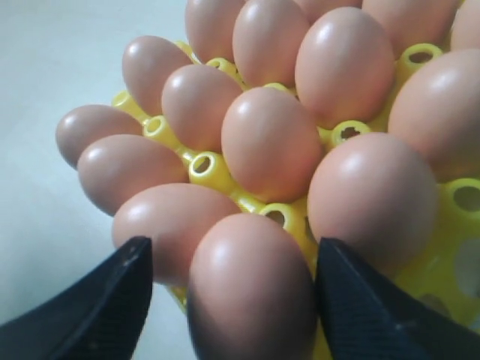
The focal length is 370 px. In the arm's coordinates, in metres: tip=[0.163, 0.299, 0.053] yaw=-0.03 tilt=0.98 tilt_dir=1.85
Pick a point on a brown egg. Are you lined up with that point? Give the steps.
Brown egg: pixel (250, 303)
Where the gripper would land, going straight down: (237, 262)
Gap right in the picture ≈ 0.010 m
Gap up in the picture ≈ -0.016 m
Picture right, in the arm's axes = (cos(yaw), sin(yaw)) = (cos(-0.03), sin(-0.03)) = (1.000, -0.030)
Picture up, in the arm's axes = (-sin(yaw), cos(yaw)) = (0.030, 1.000)
Move = gap right * picture right + gap up * picture up = 0.010 * (1.000, -0.030) + (-0.016) * (0.030, 1.000) = (0.010, -0.016) m
Target = tip + move = (0.163, 0.299) + (0.010, -0.016) = (0.173, 0.283) m
Distance to move = sqrt(0.010^2 + (-0.016)^2) = 0.019 m
Lined up (within 0.02 m)? 0.019 < 0.02, so yes
